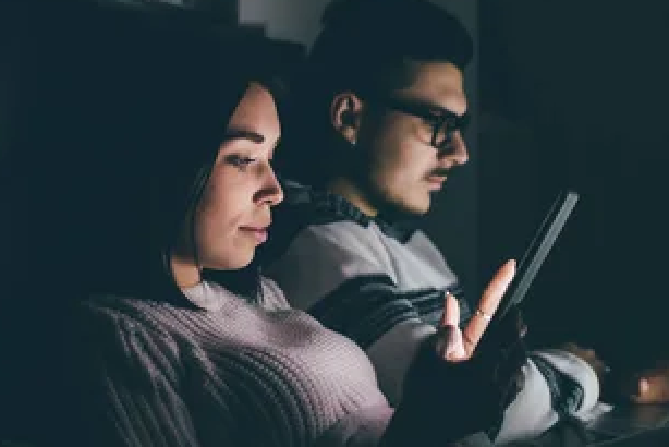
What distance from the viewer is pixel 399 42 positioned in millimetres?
1831

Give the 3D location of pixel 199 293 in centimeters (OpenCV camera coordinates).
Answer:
(-15, 8, 130)

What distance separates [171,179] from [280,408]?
0.26 m

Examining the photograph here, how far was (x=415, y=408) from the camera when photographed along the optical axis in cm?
127

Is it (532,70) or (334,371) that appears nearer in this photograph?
(334,371)

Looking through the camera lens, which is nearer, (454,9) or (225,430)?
(225,430)

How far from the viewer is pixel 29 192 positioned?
1.30 metres

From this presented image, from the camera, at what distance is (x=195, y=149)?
4.13ft

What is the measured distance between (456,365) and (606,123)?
166 centimetres

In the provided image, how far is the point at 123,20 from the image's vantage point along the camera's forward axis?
1506 millimetres

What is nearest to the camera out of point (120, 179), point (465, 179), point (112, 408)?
point (112, 408)

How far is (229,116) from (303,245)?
14.7 inches

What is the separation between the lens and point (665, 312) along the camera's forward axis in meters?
2.78

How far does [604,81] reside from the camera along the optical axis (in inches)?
111

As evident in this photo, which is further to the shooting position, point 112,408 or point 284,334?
point 284,334

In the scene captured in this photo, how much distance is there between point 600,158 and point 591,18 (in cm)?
33

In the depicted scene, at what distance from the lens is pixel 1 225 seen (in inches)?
48.9

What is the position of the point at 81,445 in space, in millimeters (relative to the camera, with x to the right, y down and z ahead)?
(-229, 201, 1078)

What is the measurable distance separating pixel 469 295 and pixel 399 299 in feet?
3.78

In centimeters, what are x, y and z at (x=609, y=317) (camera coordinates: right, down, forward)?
(64, 22, 280)

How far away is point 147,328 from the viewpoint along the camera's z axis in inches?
45.5

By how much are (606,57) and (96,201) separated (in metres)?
1.78

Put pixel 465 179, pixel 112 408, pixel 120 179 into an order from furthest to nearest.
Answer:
pixel 465 179 > pixel 120 179 > pixel 112 408
